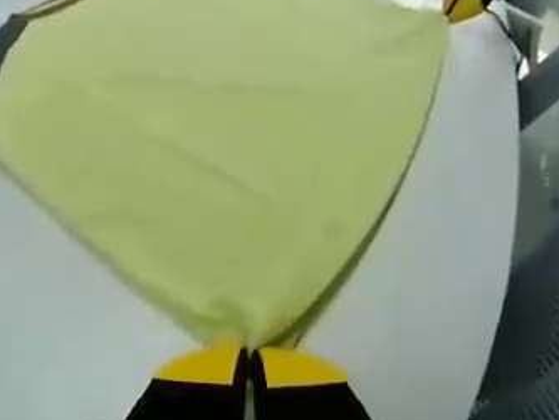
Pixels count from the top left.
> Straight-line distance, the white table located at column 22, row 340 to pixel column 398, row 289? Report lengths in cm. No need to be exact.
Approximately 17 centimeters.
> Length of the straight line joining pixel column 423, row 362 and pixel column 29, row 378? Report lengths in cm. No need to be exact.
It comes to 17 centimeters.
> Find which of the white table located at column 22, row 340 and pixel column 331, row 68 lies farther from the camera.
I think pixel column 331, row 68.
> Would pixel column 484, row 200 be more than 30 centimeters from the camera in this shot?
No.
